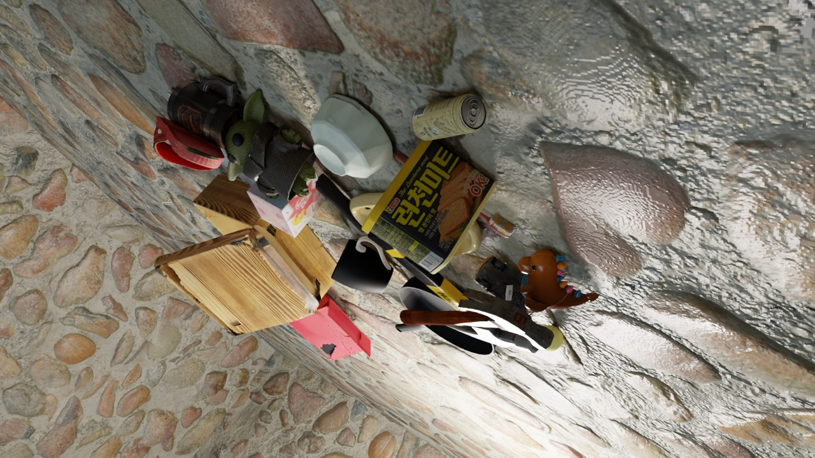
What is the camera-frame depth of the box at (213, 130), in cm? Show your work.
Edge pixels: (230, 84), (230, 181)
Real size across the line of sight ≈ 18.3 cm
Apparent size = 181 - 84 = 97 px
Focal length ≈ 580 px
Distance from the camera = focal length · real size / apparent size = 580 · 18.3 / 97 = 109.4 cm
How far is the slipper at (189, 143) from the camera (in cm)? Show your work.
Edge pixels: (154, 132), (219, 166)
Real size across the line of sight ≈ 12.2 cm
Apparent size = √((219 - 154)² + (166 - 132)²) = 73 px
Distance from the camera = focal length · real size / apparent size = 580 · 12.2 / 73 = 96.9 cm
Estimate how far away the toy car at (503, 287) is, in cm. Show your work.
Edge pixels: (475, 274), (525, 305)
Real size across the line of sight ≈ 8.5 cm
Apparent size = √((525 - 475)² + (305 - 274)²) = 59 px
Distance from the camera = focal length · real size / apparent size = 580 · 8.5 / 59 = 83.6 cm
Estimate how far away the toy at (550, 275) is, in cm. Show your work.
Edge pixels: (522, 293), (598, 294)
Real size across the line of sight ≈ 9.7 cm
Apparent size = √((598 - 522)² + (294 - 293)²) = 76 px
Distance from the camera = focal length · real size / apparent size = 580 · 9.7 / 76 = 74.0 cm
